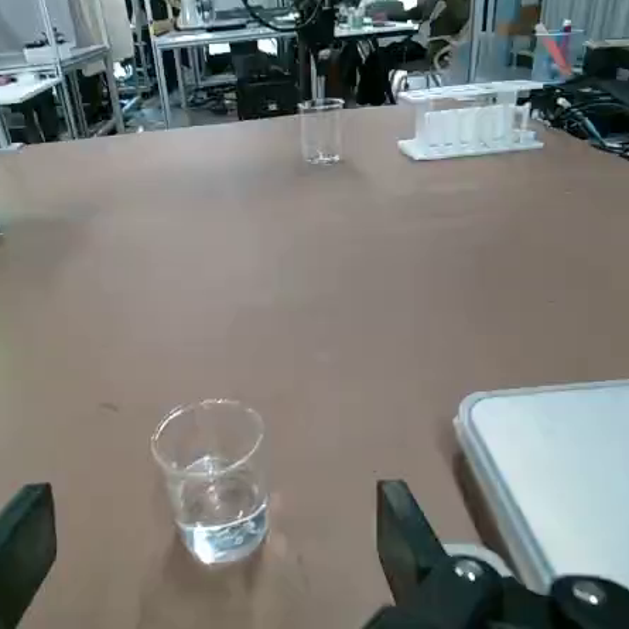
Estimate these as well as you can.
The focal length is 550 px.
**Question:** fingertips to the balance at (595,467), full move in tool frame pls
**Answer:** right 19.0 cm / down 5.3 cm / forward 12.6 cm

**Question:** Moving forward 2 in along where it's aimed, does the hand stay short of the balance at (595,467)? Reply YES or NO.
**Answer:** YES

